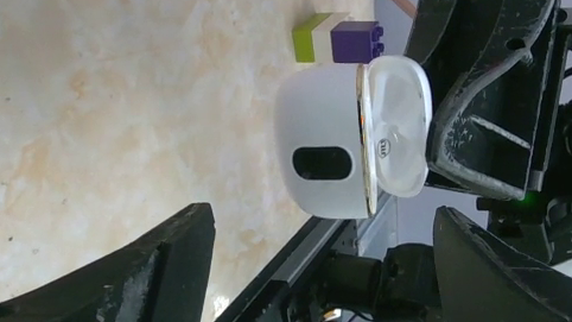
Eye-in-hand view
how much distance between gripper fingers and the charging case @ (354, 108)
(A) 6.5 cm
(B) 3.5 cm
B
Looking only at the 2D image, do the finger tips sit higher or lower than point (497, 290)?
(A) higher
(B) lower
A
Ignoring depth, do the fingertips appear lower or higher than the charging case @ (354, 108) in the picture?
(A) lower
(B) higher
A
